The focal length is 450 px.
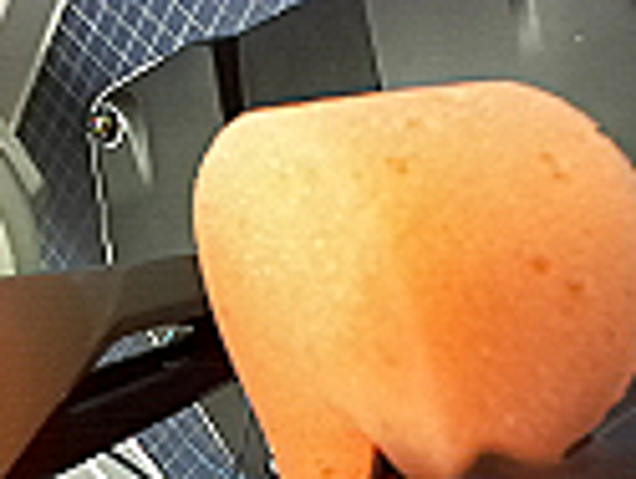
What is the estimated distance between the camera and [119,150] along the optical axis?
0.599 meters

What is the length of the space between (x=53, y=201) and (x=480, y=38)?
1.065 m

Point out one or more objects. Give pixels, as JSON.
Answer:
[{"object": "sponge", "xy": [429, 267]}]

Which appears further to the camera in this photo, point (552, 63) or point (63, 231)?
point (63, 231)

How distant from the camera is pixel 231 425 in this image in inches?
20.80

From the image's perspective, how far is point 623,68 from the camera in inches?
12.85

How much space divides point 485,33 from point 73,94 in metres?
0.952

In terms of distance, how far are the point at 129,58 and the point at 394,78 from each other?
72.0 centimetres

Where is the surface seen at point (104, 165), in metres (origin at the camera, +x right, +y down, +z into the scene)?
(-0.283, -0.098, 0.614)

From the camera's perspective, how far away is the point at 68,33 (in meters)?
0.999

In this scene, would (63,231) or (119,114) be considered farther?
(63,231)

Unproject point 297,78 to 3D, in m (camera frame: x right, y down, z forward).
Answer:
(-0.022, -0.183, 0.511)

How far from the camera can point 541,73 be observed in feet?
1.166

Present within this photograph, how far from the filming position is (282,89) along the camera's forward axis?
52.1 centimetres

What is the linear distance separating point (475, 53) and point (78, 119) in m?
0.937

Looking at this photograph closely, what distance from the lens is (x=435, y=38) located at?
1.296 feet

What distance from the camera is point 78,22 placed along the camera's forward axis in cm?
98.1

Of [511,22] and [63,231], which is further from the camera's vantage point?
[63,231]
